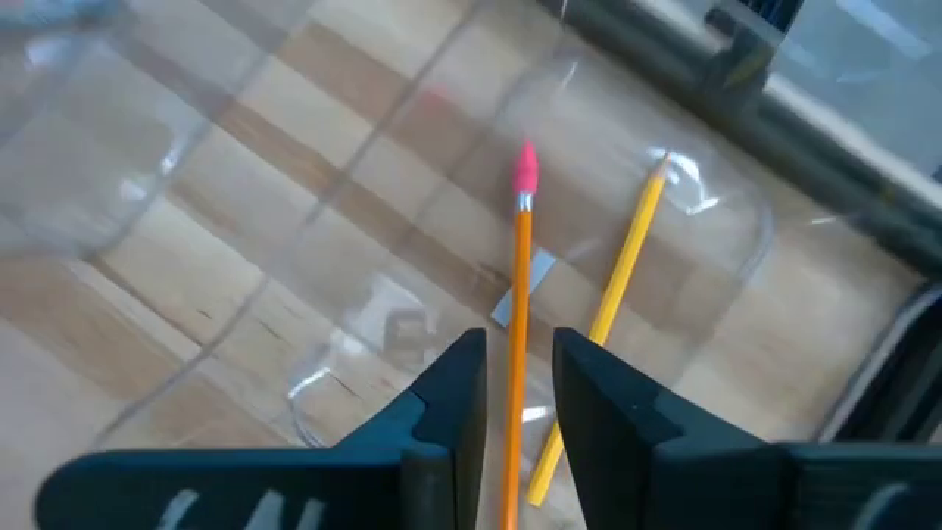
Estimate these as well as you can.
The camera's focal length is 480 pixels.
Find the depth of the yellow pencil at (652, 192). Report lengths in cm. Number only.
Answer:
23.2
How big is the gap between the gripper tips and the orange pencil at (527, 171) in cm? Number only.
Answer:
13.4
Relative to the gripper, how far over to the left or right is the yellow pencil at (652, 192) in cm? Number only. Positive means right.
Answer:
7.2
